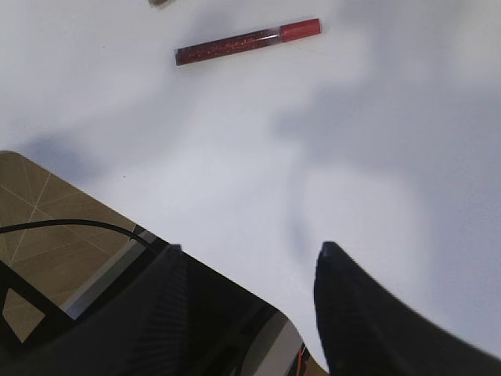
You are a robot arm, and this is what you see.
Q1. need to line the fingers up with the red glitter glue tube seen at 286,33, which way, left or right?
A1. For the red glitter glue tube seen at 286,33, it's right.

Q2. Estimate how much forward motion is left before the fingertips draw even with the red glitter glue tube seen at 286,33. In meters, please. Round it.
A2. Looks like 0.24 meters.

